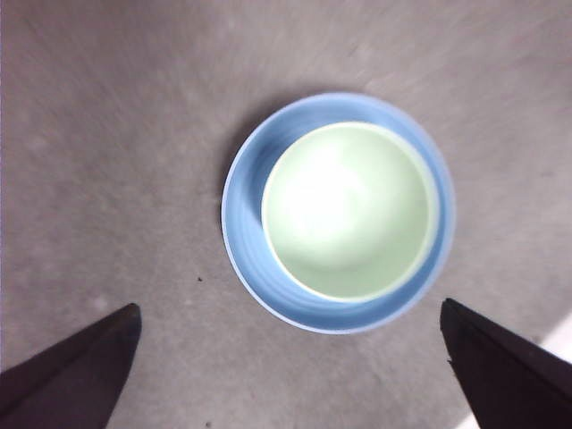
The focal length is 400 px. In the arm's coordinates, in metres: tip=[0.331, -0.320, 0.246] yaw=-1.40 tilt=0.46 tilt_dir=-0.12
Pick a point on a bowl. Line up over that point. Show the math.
Bowl: at (350, 212)
Spot straight below the gripper: (258, 271)
Offset right in the picture ≈ 0.084 m
Offset up in the picture ≈ 0.051 m
Picture right, in the arm's axes = (cos(yaw), sin(yaw)) = (cos(-1.40), sin(-1.40)) = (0.170, -0.985)
Picture up, in the arm's axes = (-sin(yaw), cos(yaw)) = (0.985, 0.170)
Move = offset right * picture right + offset up * picture up = 0.084 * (0.170, -0.985) + 0.051 * (0.985, 0.170) = (0.065, -0.074) m
Goal = tip + move = (0.331, -0.320) + (0.065, -0.074) = (0.396, -0.394) m
Length of the move = sqrt(0.065^2 + (-0.074)^2) = 0.098 m
Lined up before the move (within 0.02 m)? 0.098 >= 0.02, so no
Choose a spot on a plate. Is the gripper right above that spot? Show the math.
Plate: at (248, 187)
Spot straight below the gripper: (258, 271)
Offset right in the picture ≈ -0.009 m
Offset up in the picture ≈ 0.071 m
Picture right, in the arm's axes = (cos(yaw), sin(yaw)) = (cos(-1.40), sin(-1.40)) = (0.170, -0.985)
Picture up, in the arm's axes = (-sin(yaw), cos(yaw)) = (0.985, 0.170)
Move = offset right * picture right + offset up * picture up = -0.009 * (0.170, -0.985) + 0.071 * (0.985, 0.170) = (0.068, 0.021) m
Goal = tip + move = (0.331, -0.320) + (0.068, 0.021) = (0.399, -0.299) m
Length of the move = sqrt(0.068^2 + 0.021^2) = 0.071 m
Lined up (within 0.02 m)? 0.071 >= 0.02, so no
